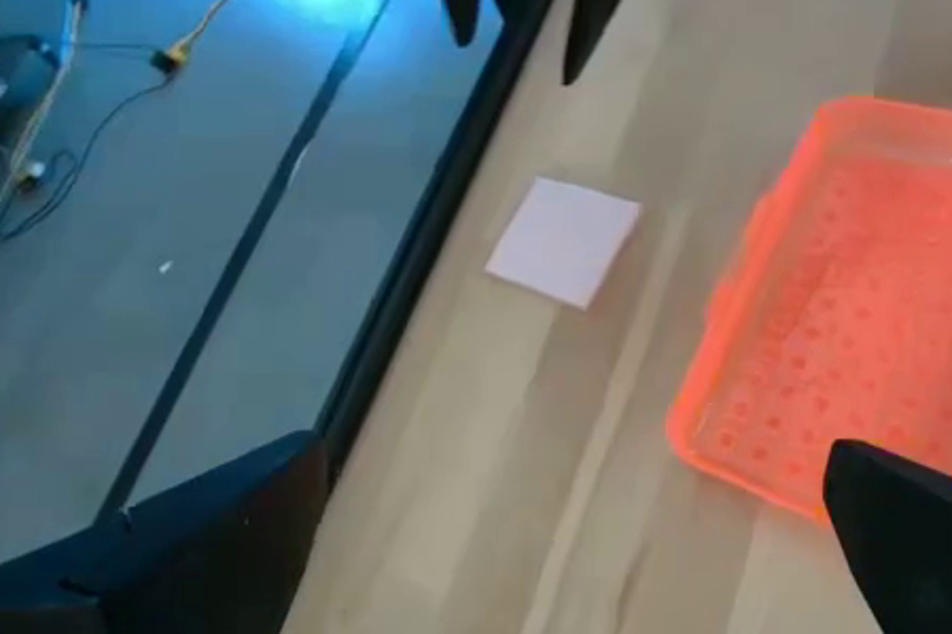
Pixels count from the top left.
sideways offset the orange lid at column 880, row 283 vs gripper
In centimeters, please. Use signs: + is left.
-18
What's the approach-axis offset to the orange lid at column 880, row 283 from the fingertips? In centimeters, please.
24
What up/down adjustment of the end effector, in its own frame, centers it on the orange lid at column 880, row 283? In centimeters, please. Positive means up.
-3
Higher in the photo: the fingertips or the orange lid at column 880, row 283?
the orange lid at column 880, row 283
